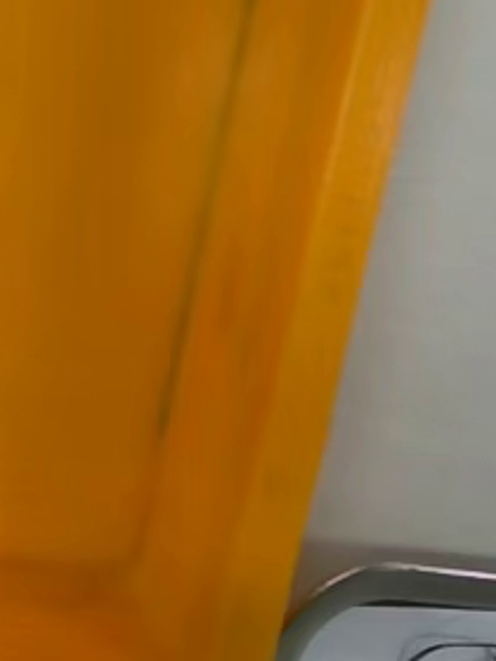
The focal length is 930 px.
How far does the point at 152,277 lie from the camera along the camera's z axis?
27.3cm

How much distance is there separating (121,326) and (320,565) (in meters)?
0.106

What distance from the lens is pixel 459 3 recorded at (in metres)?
0.291

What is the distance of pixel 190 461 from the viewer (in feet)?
0.857

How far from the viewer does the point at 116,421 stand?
0.276m

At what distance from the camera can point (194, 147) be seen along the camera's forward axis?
27.1 cm

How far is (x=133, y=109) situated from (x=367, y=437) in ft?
0.416

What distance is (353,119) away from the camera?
0.213 meters

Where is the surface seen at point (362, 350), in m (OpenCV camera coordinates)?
(0.035, 0.007, 0.300)

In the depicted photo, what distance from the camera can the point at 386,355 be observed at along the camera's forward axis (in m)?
0.304

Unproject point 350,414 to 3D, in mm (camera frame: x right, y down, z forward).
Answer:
(32, 27, 303)

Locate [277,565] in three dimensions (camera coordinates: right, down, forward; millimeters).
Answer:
(7, 57, 226)

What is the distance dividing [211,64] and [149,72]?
0.058 ft

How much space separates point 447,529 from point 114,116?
0.175 m

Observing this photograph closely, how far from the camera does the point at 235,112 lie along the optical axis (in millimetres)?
272

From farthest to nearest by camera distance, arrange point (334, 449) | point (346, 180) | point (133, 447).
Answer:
point (334, 449)
point (133, 447)
point (346, 180)

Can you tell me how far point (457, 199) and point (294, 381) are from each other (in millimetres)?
111

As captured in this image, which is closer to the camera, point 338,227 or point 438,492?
point 338,227

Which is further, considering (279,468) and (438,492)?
(438,492)

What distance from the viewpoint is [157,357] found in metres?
0.277

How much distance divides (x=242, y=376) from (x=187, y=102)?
83 millimetres

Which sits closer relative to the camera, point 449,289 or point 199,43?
point 199,43

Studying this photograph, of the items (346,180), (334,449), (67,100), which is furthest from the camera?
(334,449)
